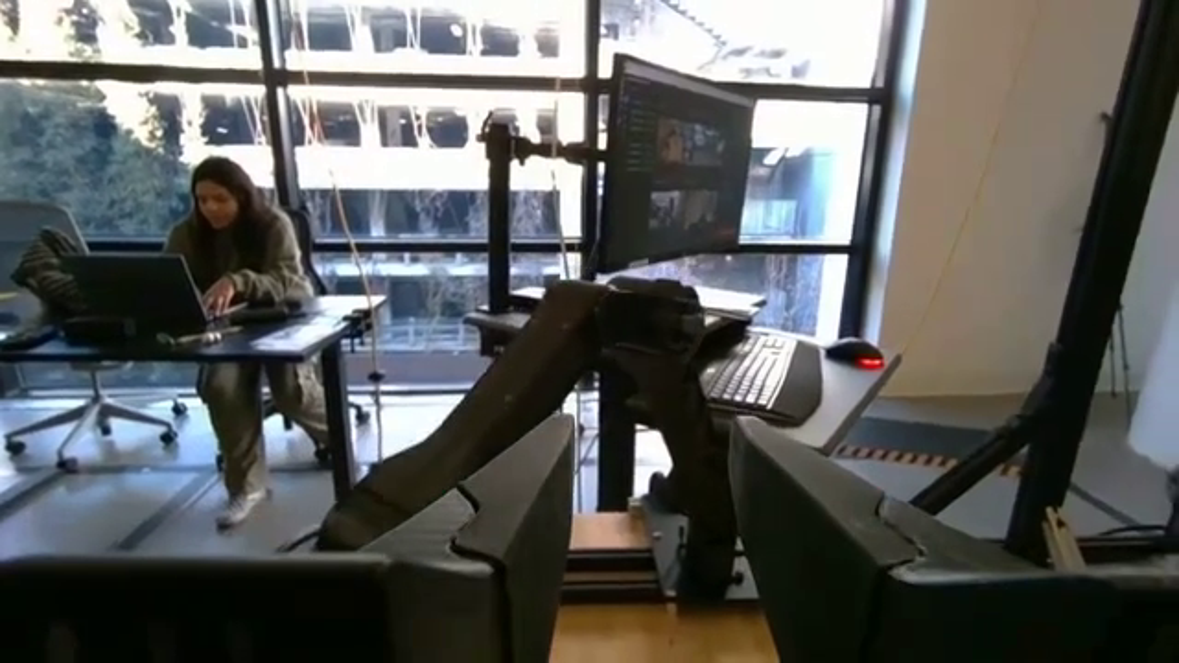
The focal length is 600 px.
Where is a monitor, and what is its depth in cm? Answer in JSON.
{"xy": [682, 120], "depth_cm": 115.9}
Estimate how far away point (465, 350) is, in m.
3.469
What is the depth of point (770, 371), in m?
1.147
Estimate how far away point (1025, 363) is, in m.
3.206
